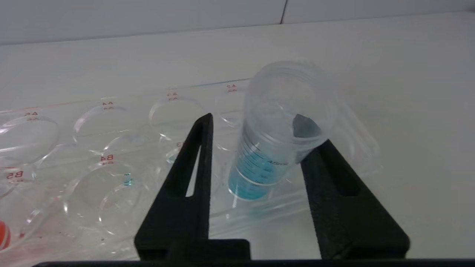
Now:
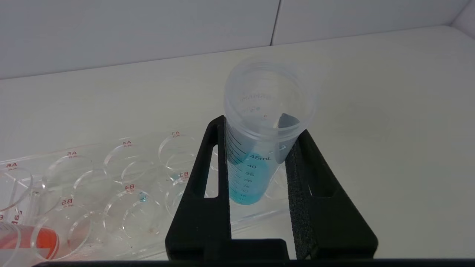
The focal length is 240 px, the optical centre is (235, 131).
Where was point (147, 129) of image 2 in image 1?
[135, 91]
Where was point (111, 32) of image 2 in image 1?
out of view
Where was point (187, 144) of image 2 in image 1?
[185, 110]
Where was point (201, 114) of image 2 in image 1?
[204, 77]
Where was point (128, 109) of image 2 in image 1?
[111, 67]
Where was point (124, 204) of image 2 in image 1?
[97, 181]
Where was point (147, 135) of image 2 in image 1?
[135, 98]
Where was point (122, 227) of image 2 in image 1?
[92, 210]
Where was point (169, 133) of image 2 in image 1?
[163, 97]
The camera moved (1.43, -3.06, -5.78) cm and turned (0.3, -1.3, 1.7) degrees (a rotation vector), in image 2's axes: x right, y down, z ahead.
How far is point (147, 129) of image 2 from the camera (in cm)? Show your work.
Match in image 1: (135, 91)
Lens distortion: small
Corrected for the turn = (135, 91) rotated by (-0.3, 1.3, -1.7) degrees = (140, 96)
Disparity in y = 96 − 129 = -33 px
Pixels from centre = 96 − 131 = -35 px
Depth = (focal length × move down − pixels from centre × move ahead) ÷ disparity = (240 × (-3.06) − (-35) × (-5.78)) ÷ (-33) = (-734.4 − 202.3) ÷ (-33) = -936.7 ÷ (-33) = 28.4 cm
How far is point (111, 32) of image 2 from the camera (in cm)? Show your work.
Match in image 1: out of view, so can't triangulate
Depth by eye ≈ 30.1 cm
